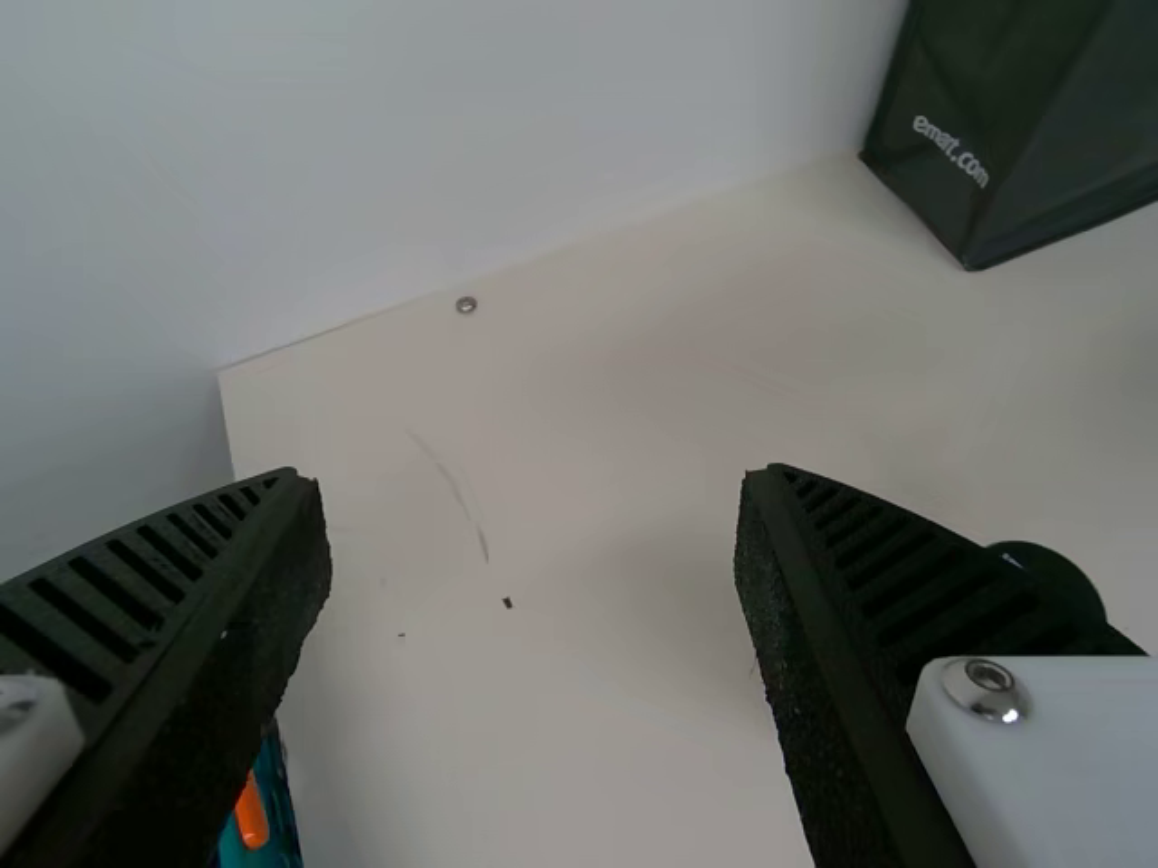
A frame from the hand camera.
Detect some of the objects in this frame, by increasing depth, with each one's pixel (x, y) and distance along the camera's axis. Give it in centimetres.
small metal screw: [983, 688]; 6.6 cm
teal and orange object: [261, 829]; 27.8 cm

